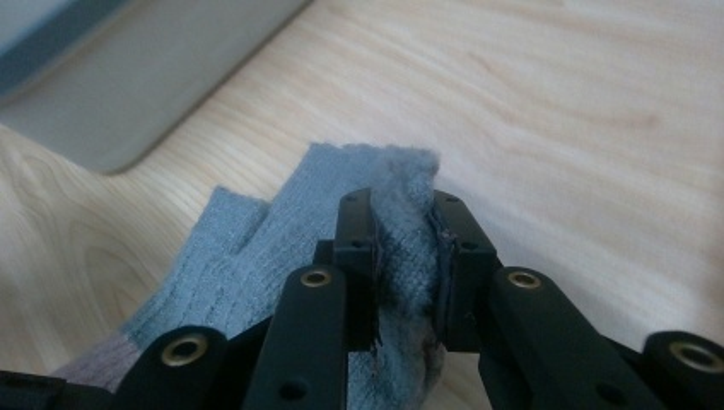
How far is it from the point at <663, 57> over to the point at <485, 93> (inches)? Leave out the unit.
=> 3.3
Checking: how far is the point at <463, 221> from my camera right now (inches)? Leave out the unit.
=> 3.5
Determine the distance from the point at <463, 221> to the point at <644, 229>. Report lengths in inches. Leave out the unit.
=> 4.2
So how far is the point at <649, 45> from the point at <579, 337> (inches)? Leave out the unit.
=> 7.9
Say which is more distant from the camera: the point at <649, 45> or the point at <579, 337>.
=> point at <649, 45>
